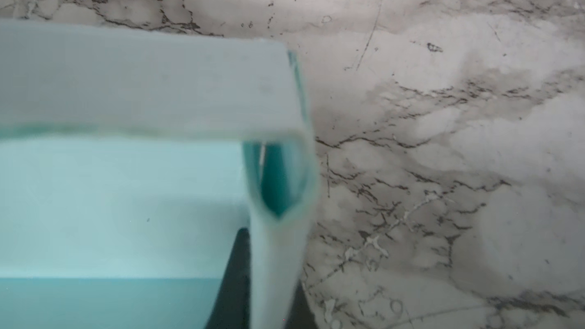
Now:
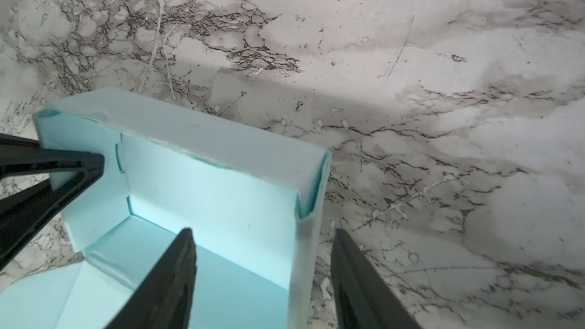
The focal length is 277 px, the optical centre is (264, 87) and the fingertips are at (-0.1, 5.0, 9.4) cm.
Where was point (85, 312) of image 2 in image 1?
out of view
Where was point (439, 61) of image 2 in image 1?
[413, 50]
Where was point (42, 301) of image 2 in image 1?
out of view
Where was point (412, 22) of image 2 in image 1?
[382, 0]
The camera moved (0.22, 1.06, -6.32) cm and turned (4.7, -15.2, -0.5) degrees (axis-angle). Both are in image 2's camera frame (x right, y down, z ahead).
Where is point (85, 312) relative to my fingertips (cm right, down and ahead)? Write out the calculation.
In image 1: out of view, so can't triangulate
Estimated depth: about 19.3 cm
Right of the camera: about -12.5 cm
Down from the camera: about 14.8 cm
Offset = (right, down, depth) - fingertips = (-12.5, 14.8, 19.3) - (-0.1, 5.0, 9.4) = (-12.4, 9.8, 9.9) cm
Between the fingers? no
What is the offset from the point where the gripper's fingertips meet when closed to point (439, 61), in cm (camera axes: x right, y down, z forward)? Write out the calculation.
In image 1: (413, 50)
Lens distortion: small
With the camera's turn undone = (413, 50) rotated by (-4.7, 15.2, 0.5) degrees = (525, 70)
Parallax in x = 525 - 439 = 86 px
Pixels from centre = 525 - 264 = 261 px
Depth = (focal length * move right - pixels from centre * move ahead) / parallax = (277 * 0.22 - 261 * (-6.32)) / 86 = (60.94 - (-1649.52)) / 86 = 1710.46 / 86 = 19.9 cm
Right of the camera = (x - centre x) * depth / focal length = (439 - 264) * 19.9 / 277 = 12.6 cm
Down from the camera = (y - centre y) * depth / focal length = (61 - 87) * 19.9 / 277 = -1.9 cm
Offset = (right, down, depth) - fingertips = (12.6, -1.9, 19.9) - (-0.1, 5.0, 9.4) = (12.7, -6.9, 10.5) cm
Between the fingers? no
